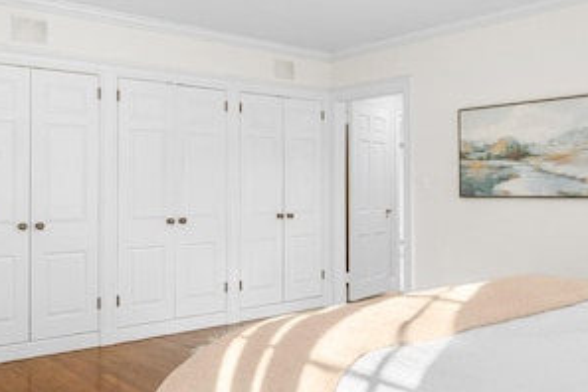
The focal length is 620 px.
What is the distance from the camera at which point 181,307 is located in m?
5.08

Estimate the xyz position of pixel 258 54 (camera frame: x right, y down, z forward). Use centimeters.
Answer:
(-34, -129, 558)

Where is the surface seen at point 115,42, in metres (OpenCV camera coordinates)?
(-1.38, -1.18, 4.64)

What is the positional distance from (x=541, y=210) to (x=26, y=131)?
3699 mm

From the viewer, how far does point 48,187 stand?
428cm

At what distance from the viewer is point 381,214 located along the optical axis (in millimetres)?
6879

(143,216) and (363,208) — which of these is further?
(363,208)

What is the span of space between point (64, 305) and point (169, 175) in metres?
1.31

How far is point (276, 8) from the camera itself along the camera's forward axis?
4.57 metres

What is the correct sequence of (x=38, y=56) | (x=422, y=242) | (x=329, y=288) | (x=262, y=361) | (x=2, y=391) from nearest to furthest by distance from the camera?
(x=262, y=361)
(x=2, y=391)
(x=38, y=56)
(x=422, y=242)
(x=329, y=288)

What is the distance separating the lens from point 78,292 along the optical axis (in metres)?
4.45

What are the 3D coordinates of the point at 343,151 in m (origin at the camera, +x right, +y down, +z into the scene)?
(0.48, -0.45, 6.28)

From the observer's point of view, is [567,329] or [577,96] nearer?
[567,329]

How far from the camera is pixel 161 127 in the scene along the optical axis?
4907 millimetres

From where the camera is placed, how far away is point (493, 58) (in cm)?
484

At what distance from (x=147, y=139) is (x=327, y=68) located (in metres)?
2.15

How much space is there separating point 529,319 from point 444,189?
3.05 m

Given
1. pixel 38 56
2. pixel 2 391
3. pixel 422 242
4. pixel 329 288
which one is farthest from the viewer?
pixel 329 288

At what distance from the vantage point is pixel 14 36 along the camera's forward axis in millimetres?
4120

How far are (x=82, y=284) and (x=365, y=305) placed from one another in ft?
9.76

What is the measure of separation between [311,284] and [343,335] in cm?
437

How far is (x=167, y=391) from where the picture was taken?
1.85m
